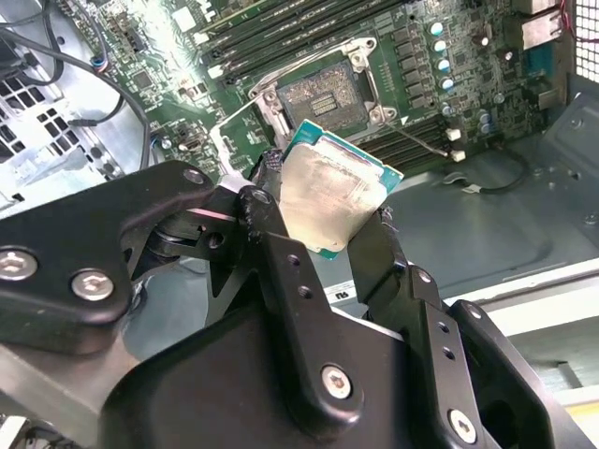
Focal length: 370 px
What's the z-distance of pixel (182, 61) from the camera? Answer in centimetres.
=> Roughly 27.6 cm.
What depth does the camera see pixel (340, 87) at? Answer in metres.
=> The depth is 0.282 m.
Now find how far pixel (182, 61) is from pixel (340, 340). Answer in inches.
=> Just about 10.5 in.
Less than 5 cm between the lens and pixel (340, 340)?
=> No
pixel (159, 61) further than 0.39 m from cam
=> No
